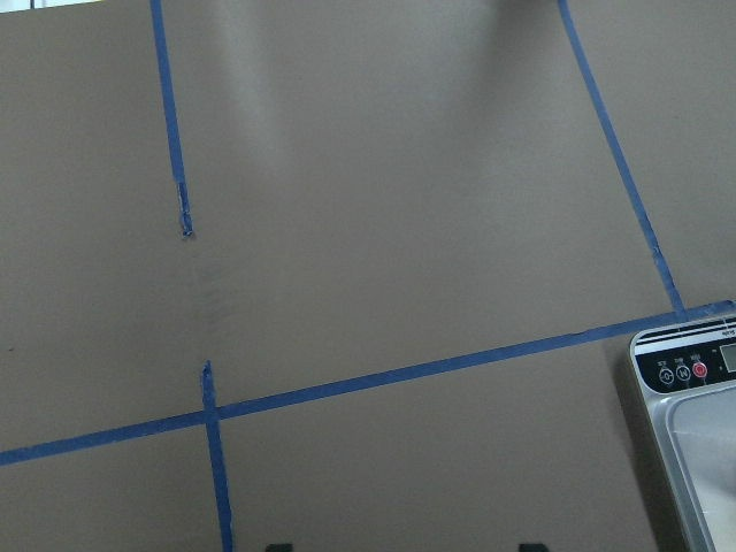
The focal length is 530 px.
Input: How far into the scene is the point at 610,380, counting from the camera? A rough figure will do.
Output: 441 millimeters.
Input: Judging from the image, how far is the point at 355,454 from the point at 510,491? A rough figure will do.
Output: 122 millimeters.
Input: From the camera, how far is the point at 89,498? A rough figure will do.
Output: 389 millimeters.
